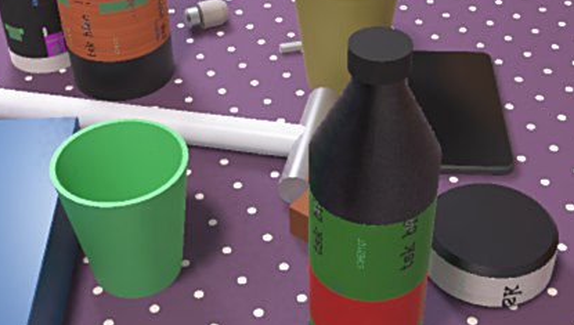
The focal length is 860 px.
1. What's the spatial distance between the phone @ (464, 111) and the spot at (278, 29)? Report lengths in centimeters. Roughly is fine. Spell it out.
Twenty-one centimetres
2. Tell me which of the plug @ (206, 14) and the phone @ (464, 111) sits nearer to the lens.
The phone
3. What distance is the hammer @ (186, 123) from the camera at? Report lengths in centimeters. Roughly is fine. Spell it out.
Sixty-five centimetres
